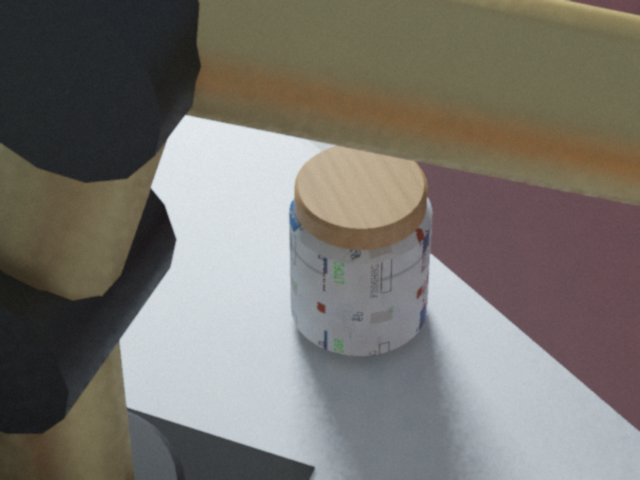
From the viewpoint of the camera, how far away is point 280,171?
1.171 metres

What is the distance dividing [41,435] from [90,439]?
23mm

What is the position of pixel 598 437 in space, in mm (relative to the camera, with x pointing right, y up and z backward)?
(141, -100, -1029)

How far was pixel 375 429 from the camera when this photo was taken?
103.4 cm

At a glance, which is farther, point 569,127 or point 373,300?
point 373,300

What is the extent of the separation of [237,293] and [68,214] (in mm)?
336

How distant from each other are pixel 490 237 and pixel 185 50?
2.356ft

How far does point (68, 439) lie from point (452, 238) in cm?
58.9

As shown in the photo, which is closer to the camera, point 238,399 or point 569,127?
point 569,127

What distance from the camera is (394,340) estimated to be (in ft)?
3.477

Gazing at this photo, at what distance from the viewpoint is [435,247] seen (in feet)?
4.786

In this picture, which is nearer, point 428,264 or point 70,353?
point 70,353

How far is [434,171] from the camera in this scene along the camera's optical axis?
141.2 centimetres

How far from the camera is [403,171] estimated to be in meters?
1.032

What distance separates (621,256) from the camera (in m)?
1.274

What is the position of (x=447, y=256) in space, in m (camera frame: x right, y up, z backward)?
(0.091, -0.012, -1.451)

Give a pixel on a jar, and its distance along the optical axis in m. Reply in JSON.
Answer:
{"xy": [359, 251], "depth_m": 1.013}

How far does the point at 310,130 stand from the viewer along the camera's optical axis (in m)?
0.723
